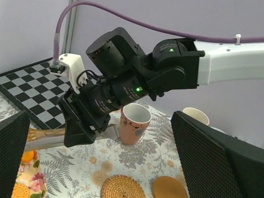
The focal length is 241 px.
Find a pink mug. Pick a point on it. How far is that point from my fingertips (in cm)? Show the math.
Where the fingertips would meet: at (101, 114), depth ≈ 14.9 cm
Pink mug: at (134, 123), depth ≈ 63.1 cm
Forward = object depth − fingertip depth = 63.1 − 14.9 = 48.2 cm
Right of the fingertips ≈ 7.9 cm
Down from the fingertips ≈ 8.6 cm
Straight-line distance = √(forward² + right² + down²) = √(48.2² + 7.9² + 8.6²) = 49.6 cm
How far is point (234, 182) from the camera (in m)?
0.080
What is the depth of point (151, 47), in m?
0.860
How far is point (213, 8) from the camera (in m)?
0.708
